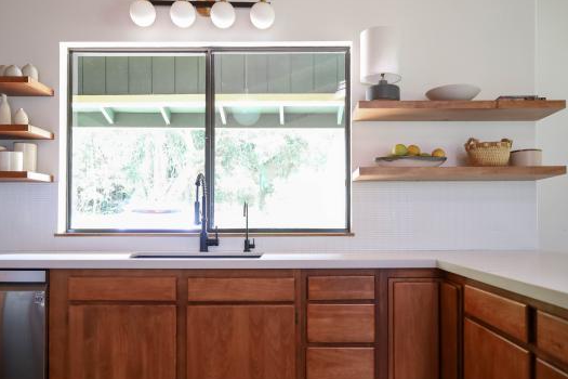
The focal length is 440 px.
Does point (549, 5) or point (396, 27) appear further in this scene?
point (549, 5)

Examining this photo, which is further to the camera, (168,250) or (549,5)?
(549,5)

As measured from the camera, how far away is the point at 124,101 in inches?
117

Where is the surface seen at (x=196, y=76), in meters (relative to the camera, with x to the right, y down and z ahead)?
(-0.58, -0.75, 2.94)

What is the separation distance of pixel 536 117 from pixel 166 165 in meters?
2.36

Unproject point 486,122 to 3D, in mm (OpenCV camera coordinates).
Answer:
(1280, -420, 2742)

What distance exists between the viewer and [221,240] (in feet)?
9.10

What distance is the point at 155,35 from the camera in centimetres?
285

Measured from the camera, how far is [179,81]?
2.95 m

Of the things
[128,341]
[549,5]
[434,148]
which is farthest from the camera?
[549,5]

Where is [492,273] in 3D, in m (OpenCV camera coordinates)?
(0.78, 0.31, 1.60)

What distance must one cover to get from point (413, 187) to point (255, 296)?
1.27 metres

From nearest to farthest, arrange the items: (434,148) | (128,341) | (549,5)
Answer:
(128,341)
(434,148)
(549,5)

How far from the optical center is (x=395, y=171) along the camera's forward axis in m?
2.42

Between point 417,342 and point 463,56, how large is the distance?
1.80 metres

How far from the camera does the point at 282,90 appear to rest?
2932mm

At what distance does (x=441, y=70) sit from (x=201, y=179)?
165 cm

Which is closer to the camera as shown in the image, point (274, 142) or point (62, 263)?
point (62, 263)

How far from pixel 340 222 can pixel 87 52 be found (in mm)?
2024

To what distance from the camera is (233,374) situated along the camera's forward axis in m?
2.11

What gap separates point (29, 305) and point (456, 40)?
9.34 ft

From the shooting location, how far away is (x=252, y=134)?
115 inches

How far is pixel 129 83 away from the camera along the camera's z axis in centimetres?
297
